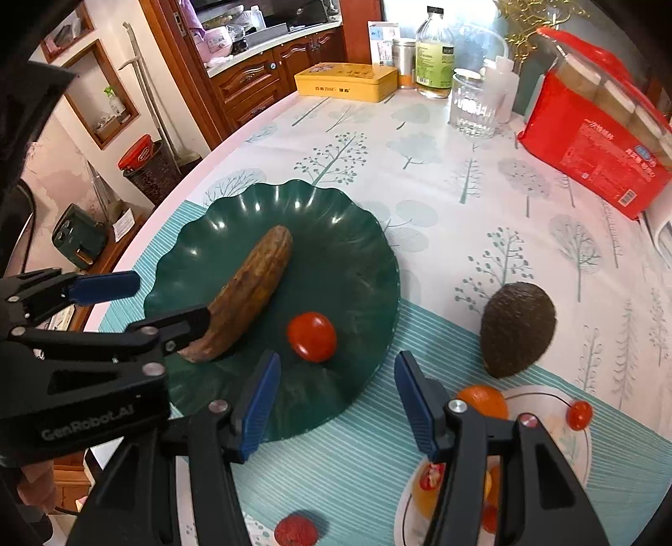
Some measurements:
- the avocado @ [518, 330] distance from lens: 14 centimetres.
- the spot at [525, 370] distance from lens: 17 centimetres.
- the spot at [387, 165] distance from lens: 28 centimetres.
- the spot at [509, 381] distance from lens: 16 centimetres.
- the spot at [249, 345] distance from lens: 20 centimetres.
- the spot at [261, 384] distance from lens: 9 centimetres.
